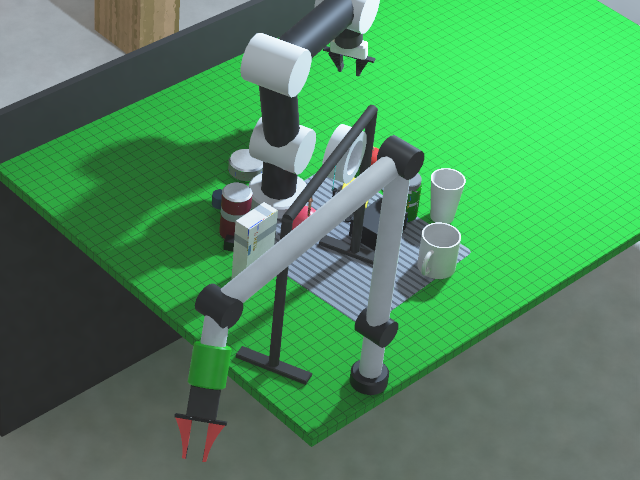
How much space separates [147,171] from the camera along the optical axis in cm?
420.8

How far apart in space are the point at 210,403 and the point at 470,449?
1675mm

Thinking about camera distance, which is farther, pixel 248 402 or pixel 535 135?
pixel 248 402

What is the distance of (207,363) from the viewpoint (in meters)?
3.285

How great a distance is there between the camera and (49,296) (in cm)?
457.2

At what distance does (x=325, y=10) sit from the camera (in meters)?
4.002

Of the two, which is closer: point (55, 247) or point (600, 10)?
point (55, 247)

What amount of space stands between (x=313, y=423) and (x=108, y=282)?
3.971ft

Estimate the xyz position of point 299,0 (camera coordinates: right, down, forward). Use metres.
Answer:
(-0.052, -0.603, 4.637)

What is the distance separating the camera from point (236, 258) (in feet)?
12.799

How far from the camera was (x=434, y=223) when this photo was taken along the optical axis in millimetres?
4012

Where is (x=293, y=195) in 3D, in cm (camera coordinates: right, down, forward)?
(-5.9, -10.0, 413.0)

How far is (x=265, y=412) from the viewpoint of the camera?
192.60 inches

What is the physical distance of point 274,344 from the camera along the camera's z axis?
3.704m

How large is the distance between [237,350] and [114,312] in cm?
107.3

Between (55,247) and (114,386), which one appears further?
(114,386)

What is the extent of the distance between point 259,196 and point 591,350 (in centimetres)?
145.0

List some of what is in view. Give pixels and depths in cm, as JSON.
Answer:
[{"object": "mug", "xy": [438, 250], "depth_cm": 395.7}, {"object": "can", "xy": [234, 206], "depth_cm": 397.4}]
